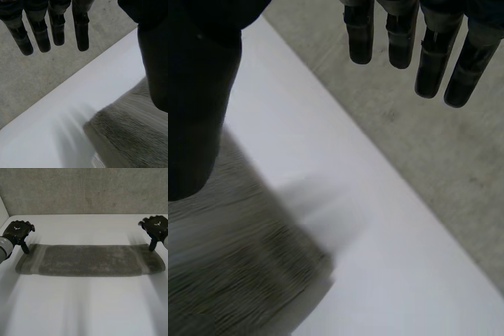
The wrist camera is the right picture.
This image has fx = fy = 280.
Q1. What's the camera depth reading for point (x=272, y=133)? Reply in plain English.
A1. Somewhere near 14.2 inches.

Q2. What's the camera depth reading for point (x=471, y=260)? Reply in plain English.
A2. Somewhere near 21.3 inches.

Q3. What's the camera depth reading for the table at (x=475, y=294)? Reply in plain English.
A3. Somewhere near 18.0 inches.

